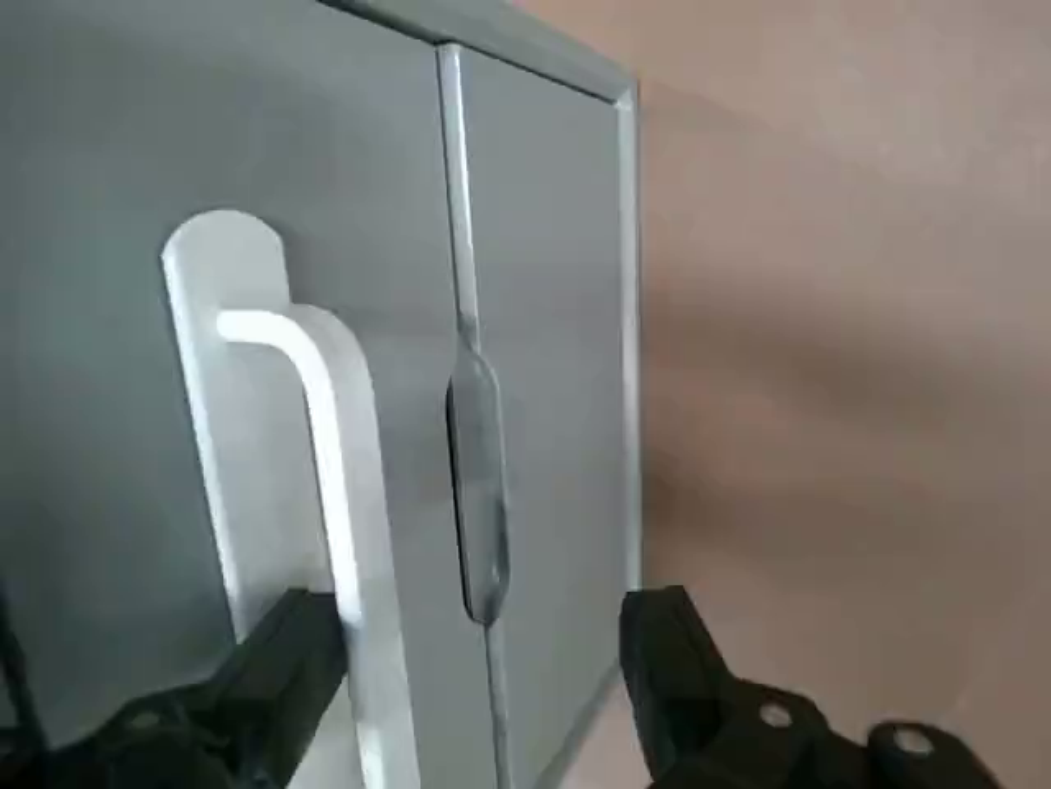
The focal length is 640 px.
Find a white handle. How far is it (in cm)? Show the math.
Pixel: (224, 258)
Edges: (212, 519), (383, 486)
Apparent size = sqrt((383 - 212)**2 + (519 - 486)**2) = 174 px
Physical size ~ 3.9 cm
Distance = focal length * physical size / apparent size = 640 * 3.9 / 174 = 14.3 cm
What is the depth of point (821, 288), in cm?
31.7
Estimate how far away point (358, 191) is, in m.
0.175
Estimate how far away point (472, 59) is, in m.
0.211
